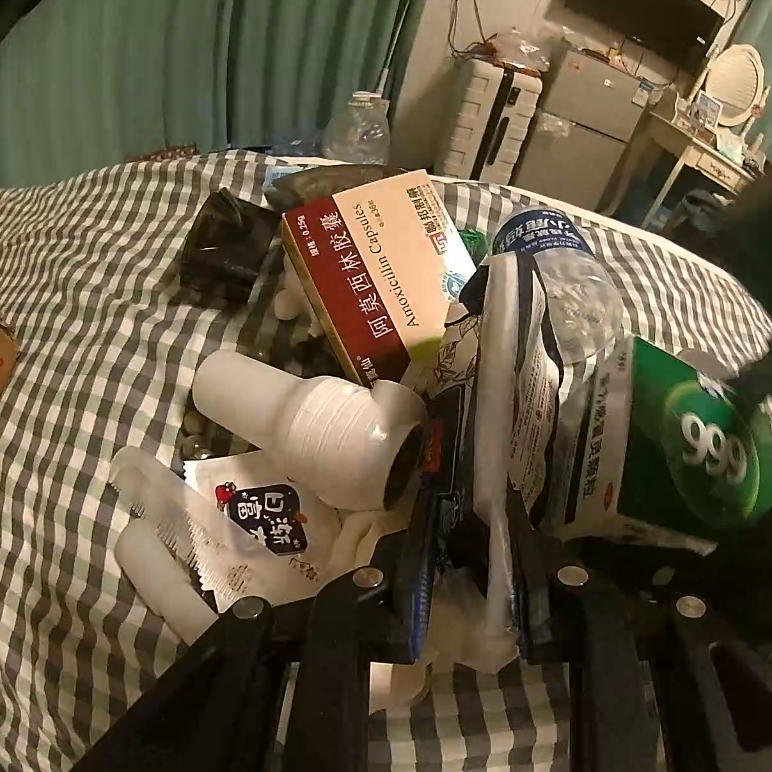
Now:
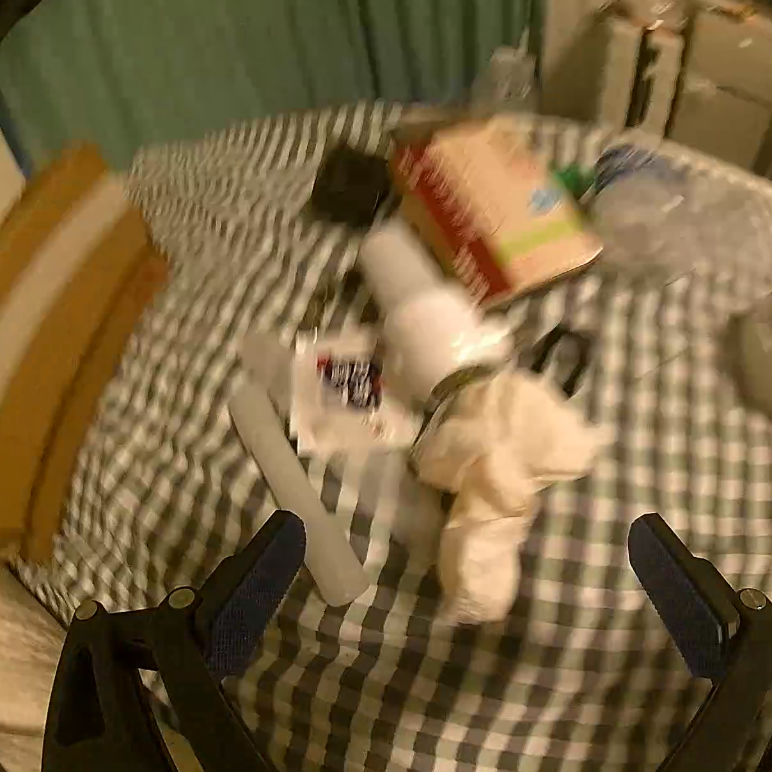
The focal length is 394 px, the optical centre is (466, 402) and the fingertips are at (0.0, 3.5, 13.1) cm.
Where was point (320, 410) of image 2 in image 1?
[234, 552]
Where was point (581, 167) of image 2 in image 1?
[477, 226]
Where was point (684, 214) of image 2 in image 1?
[596, 280]
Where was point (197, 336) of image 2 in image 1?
[56, 448]
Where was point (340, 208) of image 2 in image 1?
[208, 280]
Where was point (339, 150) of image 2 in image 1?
[210, 208]
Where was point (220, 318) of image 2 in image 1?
[81, 424]
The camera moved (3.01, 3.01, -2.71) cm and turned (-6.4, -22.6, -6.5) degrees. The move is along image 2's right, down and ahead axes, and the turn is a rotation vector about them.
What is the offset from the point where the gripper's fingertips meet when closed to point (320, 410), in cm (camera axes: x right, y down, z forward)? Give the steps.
Match in image 1: (234, 552)
Lens distortion: too large to triangulate
Depth: about 18.0 cm
Right of the camera: about -7.0 cm
Down from the camera: about 0.4 cm
From the fingertips = (right, down, depth) - fingertips = (-7.0, 0.4, 18.0) - (0.0, 3.5, 13.1) = (-7.0, -3.1, 4.9) cm
Between the fingers? no
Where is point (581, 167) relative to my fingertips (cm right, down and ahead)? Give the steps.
Match in image 1: (477, 226)
Lens distortion: too large to triangulate
Depth: about 24.4 cm
Right of the camera: about 8.5 cm
Down from the camera: about -17.4 cm
From the fingertips = (right, down, depth) - fingertips = (8.5, -17.4, 24.4) - (0.0, 3.5, 13.1) = (8.5, -20.9, 11.3) cm
Between the fingers? no
